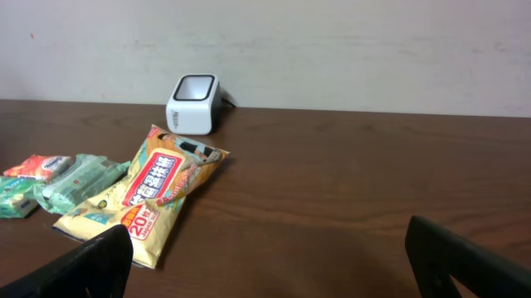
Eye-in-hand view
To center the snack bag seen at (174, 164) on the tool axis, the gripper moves 0.114 m to the left and 0.090 m down.
